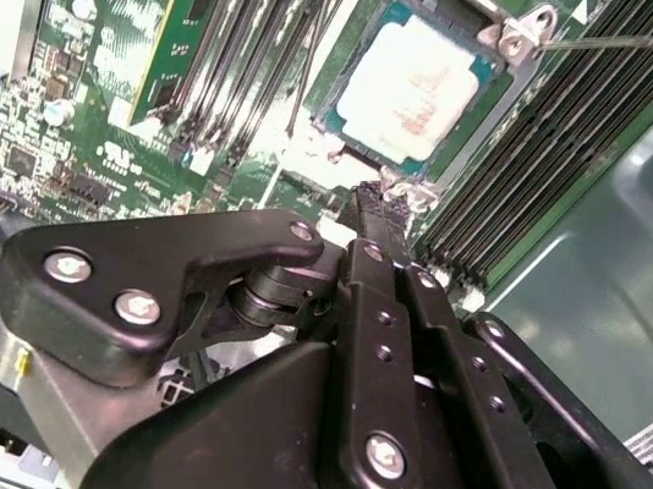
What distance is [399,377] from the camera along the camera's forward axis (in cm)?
7.8

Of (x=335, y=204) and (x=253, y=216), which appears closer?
(x=253, y=216)

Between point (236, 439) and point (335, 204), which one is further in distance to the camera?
point (335, 204)

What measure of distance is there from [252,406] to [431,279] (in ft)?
0.245

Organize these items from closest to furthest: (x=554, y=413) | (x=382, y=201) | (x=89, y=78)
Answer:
(x=554, y=413)
(x=382, y=201)
(x=89, y=78)

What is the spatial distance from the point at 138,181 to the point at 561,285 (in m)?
0.189

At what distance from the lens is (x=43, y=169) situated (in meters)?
0.221

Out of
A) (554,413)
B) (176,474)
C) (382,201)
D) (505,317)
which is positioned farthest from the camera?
(505,317)

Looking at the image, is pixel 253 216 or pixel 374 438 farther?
pixel 253 216

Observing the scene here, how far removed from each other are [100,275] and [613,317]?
0.543 ft

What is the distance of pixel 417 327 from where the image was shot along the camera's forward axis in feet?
0.353

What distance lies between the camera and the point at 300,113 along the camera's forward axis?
19.7 cm

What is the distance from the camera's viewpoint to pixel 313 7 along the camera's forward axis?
0.581ft

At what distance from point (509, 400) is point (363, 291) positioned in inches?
1.34

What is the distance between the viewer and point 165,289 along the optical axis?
0.252 ft

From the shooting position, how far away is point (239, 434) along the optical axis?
6.3 centimetres

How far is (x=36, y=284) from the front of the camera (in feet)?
0.212

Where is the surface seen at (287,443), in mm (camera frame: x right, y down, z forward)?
(-5, 27, 65)

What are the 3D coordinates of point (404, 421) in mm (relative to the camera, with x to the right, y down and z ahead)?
(11, 25, 69)

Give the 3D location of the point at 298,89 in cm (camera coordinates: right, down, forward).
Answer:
(-1.1, -6.1, 19.3)

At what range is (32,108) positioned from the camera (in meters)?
0.207

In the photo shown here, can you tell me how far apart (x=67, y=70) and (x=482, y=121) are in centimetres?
16.8

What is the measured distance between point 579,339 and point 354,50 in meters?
0.136
